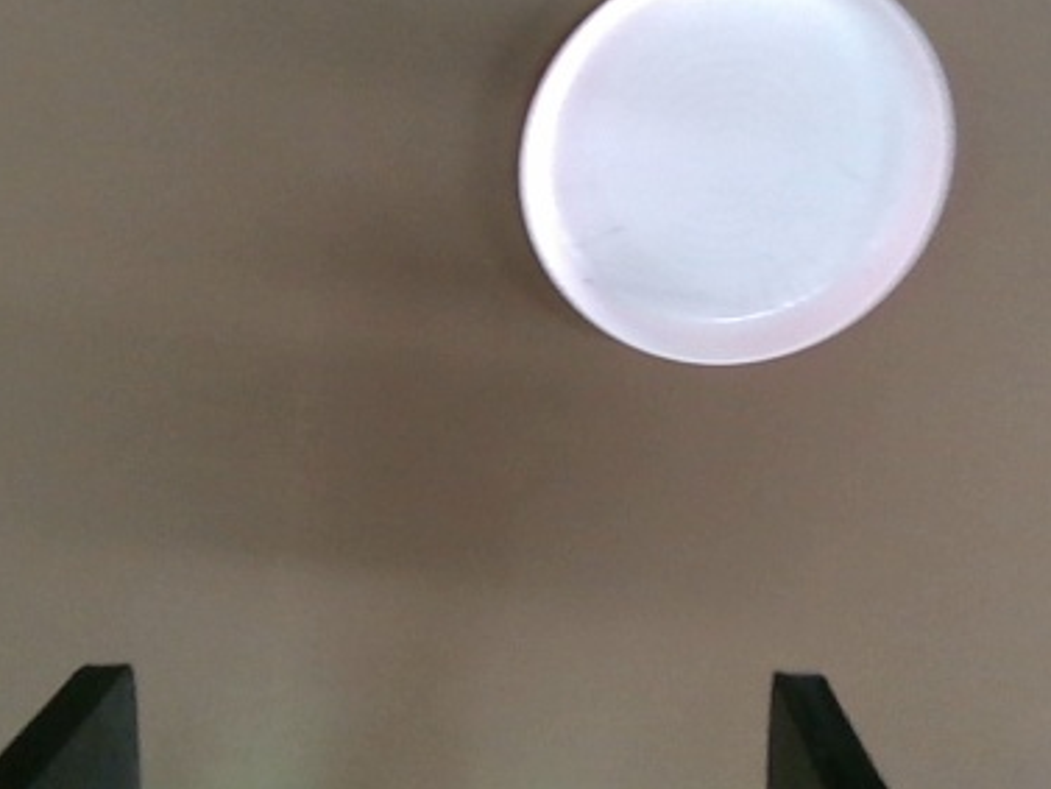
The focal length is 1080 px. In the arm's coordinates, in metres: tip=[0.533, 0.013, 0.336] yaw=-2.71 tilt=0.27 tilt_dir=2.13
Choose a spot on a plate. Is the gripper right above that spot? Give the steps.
Plate: at (740, 135)
Spot straight below the gripper: (472, 153)
Error right in the picture ~ 0.118 m
Error up in the picture ~ 0.007 m
Picture right, in the arm's axes = (cos(yaw), sin(yaw)) = (cos(-2.71), sin(-2.71)) = (-0.908, -0.418)
Picture up, in the arm's axes = (-sin(yaw), cos(yaw)) = (0.418, -0.908)
Move = error right * picture right + error up * picture up = 0.118 * (-0.908, -0.418) + 0.007 * (0.418, -0.908) = (-0.104, -0.056) m
New position = tip + move = (0.533, 0.013) + (-0.104, -0.056) = (0.429, -0.043) m
Length of the move = sqrt((-0.104)**2 + (-0.056)**2) = 0.118 m
Lined up (within 0.02 m)? 0.118 >= 0.02, so no
